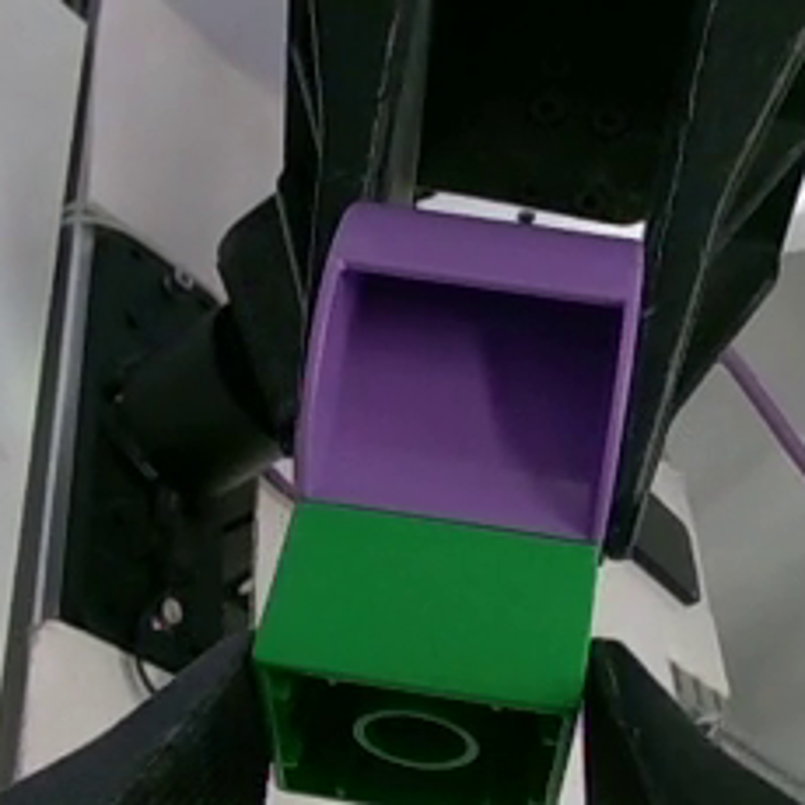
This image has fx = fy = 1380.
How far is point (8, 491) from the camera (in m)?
0.484
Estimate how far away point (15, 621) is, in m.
0.465
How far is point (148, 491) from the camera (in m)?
0.531
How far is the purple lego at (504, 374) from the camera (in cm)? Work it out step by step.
Physical span ≈ 3.1 cm
Edges: (309, 347), (624, 392)
Span in the image = √((624 − 309)² + (392 − 347)²) = 318 px
Depth = focal length × physical span ÷ span in the image = 1380 × 3.1 ÷ 318 = 13.5 cm
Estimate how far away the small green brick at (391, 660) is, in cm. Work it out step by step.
Physical span ≈ 3.0 cm
Edges: (261, 640), (579, 690)
Span in the image = √((579 − 261)² + (690 − 640)²) = 322 px
Depth = focal length × physical span ÷ span in the image = 1380 × 3.0 ÷ 322 = 12.9 cm
